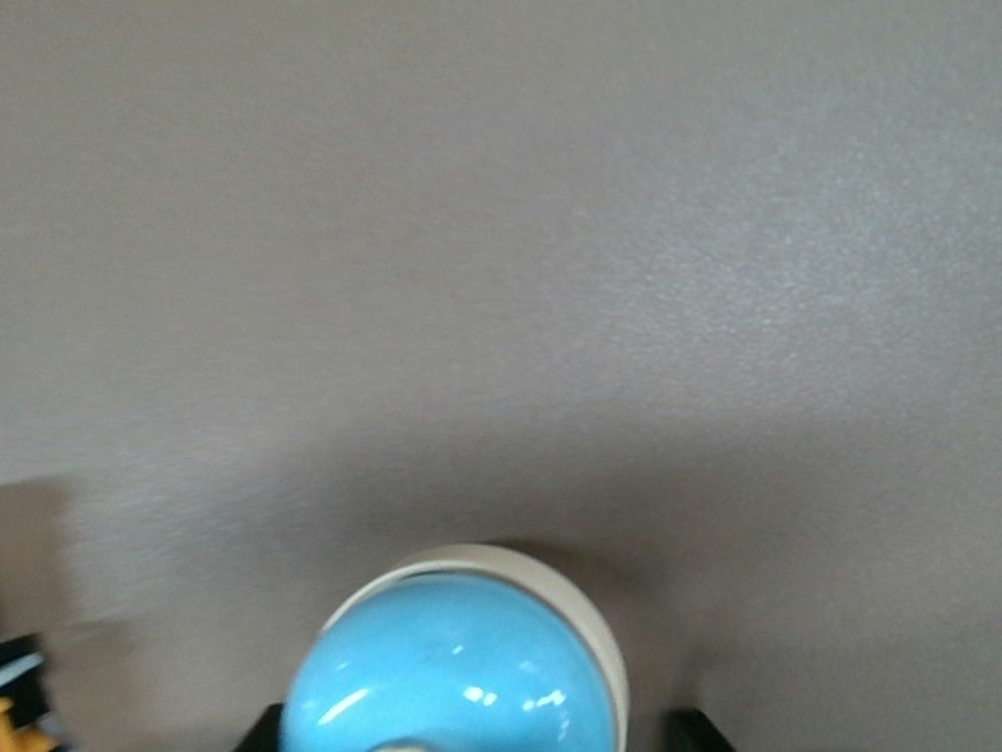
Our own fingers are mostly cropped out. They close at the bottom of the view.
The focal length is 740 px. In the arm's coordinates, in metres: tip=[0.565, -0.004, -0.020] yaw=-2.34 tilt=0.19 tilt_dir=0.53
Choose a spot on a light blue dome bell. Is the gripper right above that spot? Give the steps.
Light blue dome bell: pixel (456, 711)
Spot straight below the gripper: (490, 724)
Offset right in the image ≈ 0.006 m (measured in the arm's xy plane; from this camera angle, the point appears left of the landing spot)
Offset up in the image ≈ 0.024 m
Image right, in the arm's axes = (cos(yaw), sin(yaw)) = (cos(-2.34), sin(-2.34)) = (-0.696, -0.718)
Image up, in the arm's axes = (-sin(yaw), cos(yaw)) = (0.718, -0.696)
Move = offset right × image right + offset up × image up = 0.006 × (-0.696, -0.718) + 0.024 × (0.718, -0.696) = (0.013, -0.021) m
New position = tip + move = (0.565, -0.004) + (0.013, -0.021) = (0.578, -0.025) m
Length of the move = √(0.013² + (-0.021)²) = 0.025 m
Lined up (within 0.02 m)? 0.025 ≥ 0.02, so no
